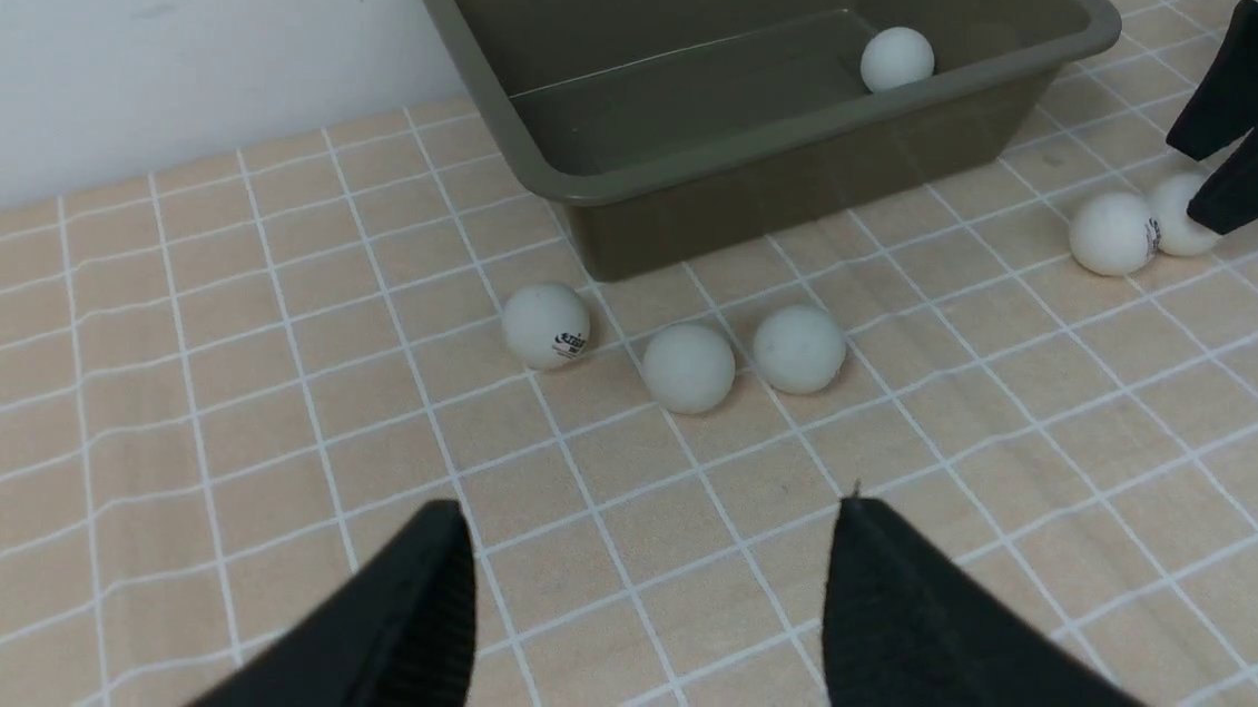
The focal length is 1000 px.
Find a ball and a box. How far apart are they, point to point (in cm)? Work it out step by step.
Ball: at (547, 313), depth ≈ 44.3 cm
Box: at (655, 29), depth ≈ 61.2 cm
Difference across the image ≈ 18.2 cm
Depth difference = 61.2 - 44.3 = 16.9 cm
Straight-line distance = √(difference across the image² + depth difference²) = √(18.2² + 16.9²) = 24.8 cm
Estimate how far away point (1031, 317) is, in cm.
48.0
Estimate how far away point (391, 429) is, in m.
0.445
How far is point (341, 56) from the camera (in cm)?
57.3
